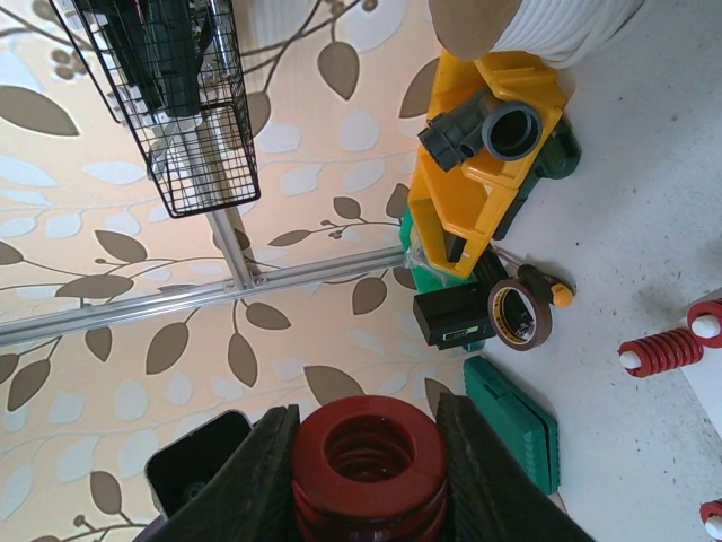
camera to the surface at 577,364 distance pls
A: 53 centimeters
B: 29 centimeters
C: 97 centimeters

A

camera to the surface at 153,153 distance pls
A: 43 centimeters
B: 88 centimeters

A

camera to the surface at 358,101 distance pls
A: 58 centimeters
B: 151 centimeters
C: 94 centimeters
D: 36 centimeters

A

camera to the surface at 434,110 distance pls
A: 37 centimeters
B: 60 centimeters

B

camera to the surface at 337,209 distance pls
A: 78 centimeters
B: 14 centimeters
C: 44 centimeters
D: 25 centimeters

A

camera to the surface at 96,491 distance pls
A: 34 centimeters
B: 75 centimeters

B

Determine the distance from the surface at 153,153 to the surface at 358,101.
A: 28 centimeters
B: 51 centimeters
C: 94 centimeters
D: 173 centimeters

A

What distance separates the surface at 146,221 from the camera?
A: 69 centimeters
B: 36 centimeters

A

